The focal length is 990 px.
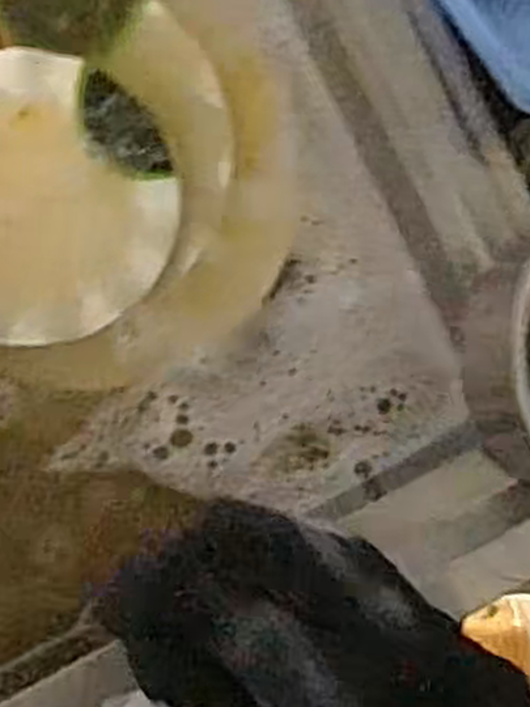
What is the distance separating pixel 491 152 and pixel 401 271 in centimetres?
10.6

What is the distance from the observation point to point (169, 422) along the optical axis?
57.1 centimetres

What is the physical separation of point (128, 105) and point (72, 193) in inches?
2.32

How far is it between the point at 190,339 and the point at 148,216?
7.4 cm

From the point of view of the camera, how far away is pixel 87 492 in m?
0.566

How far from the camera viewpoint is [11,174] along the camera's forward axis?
565 mm

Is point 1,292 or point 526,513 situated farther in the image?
point 1,292

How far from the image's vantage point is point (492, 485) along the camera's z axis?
1.605 ft

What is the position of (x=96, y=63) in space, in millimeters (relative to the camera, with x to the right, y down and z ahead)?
(-95, -164, 566)

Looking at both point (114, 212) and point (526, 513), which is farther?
point (114, 212)

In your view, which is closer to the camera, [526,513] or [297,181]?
[526,513]

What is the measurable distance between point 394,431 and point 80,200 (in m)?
0.223

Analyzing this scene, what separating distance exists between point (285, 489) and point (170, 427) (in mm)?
75

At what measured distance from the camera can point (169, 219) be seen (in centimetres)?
57.2

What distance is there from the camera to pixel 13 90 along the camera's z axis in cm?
56.1

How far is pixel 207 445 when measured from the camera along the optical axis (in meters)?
0.574

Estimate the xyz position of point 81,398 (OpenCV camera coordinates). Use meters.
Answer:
(-0.103, 0.025, 0.567)

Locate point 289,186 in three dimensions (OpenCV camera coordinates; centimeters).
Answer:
(1.5, -9.7, 57.7)

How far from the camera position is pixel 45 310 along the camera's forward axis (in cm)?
57.0

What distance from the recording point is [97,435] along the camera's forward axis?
0.567 metres

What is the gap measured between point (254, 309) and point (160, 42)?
0.530 feet
